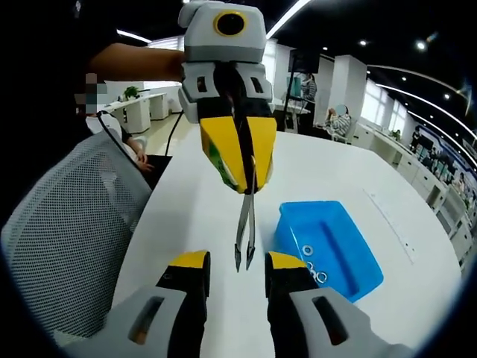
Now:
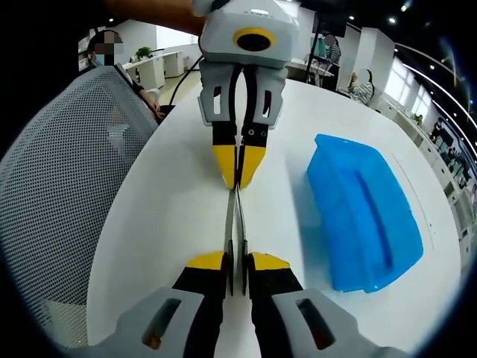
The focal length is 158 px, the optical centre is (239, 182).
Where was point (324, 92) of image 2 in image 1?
[300, 138]
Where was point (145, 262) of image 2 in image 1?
hidden
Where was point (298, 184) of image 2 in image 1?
[269, 245]
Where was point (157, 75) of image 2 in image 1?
[143, 117]
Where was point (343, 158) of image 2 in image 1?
[307, 216]
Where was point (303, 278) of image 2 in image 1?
hidden
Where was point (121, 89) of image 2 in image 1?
[116, 157]
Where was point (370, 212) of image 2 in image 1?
[334, 255]
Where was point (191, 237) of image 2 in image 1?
hidden
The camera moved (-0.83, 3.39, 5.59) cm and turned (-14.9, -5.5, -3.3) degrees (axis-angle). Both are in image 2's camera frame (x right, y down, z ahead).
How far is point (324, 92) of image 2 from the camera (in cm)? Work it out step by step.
In image 1: (300, 138)
Lens distortion: too large to triangulate
Depth ~ 51.3 cm
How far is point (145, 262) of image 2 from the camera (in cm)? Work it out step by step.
In image 1: hidden, so can't triangulate
Depth ~ 10.8 cm
